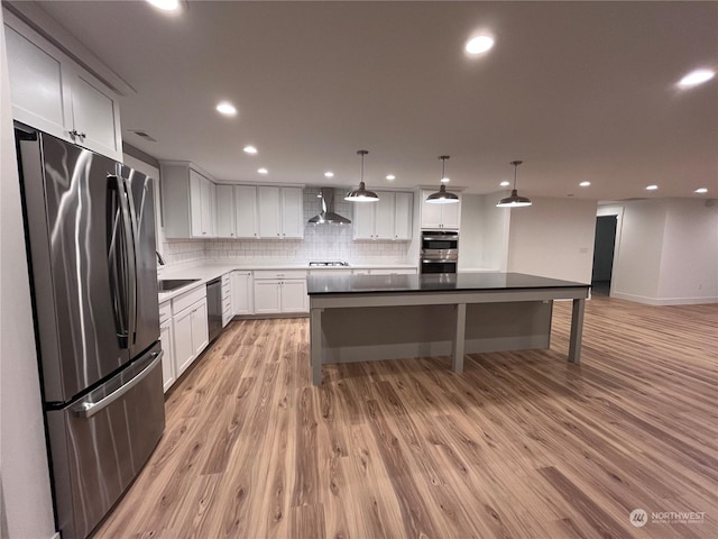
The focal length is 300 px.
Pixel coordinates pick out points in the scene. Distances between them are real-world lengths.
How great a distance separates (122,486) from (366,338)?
225 cm

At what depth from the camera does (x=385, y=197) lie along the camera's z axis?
18.9ft

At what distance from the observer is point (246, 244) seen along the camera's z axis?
5652mm

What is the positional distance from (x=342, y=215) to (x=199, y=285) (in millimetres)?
3206

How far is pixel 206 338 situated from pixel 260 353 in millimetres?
649

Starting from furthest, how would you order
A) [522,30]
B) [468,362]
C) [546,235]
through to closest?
[546,235], [468,362], [522,30]

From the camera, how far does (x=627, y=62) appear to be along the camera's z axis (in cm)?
167

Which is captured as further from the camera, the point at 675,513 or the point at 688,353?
the point at 688,353

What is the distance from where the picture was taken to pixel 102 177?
4.82 ft

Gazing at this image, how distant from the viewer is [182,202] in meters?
4.12

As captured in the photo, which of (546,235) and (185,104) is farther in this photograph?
(546,235)

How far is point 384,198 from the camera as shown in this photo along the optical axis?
577cm

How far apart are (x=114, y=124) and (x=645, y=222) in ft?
31.0

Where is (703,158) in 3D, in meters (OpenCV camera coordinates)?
(4.04, -1.29, 3.48)

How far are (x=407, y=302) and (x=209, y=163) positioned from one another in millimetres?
3289

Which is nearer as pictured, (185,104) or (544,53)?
(544,53)

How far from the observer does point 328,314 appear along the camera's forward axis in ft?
10.6

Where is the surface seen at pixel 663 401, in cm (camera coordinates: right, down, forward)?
(267, 115, 260)

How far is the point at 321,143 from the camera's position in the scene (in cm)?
313

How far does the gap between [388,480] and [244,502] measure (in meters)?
0.80

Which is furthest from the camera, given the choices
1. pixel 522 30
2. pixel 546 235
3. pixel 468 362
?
pixel 546 235

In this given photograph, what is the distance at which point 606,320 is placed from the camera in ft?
17.3

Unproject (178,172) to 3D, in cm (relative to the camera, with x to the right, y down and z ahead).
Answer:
(-248, -134, 409)
